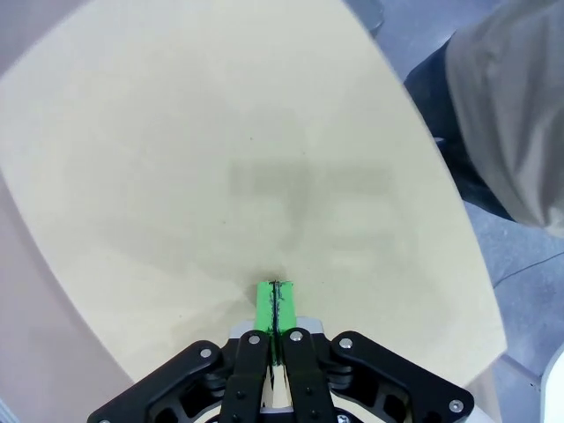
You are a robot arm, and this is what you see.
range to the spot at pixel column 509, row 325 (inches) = 42.9
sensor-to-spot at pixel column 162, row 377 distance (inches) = 3.4
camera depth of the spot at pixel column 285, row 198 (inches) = 7.1
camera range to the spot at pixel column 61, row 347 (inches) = 11.3
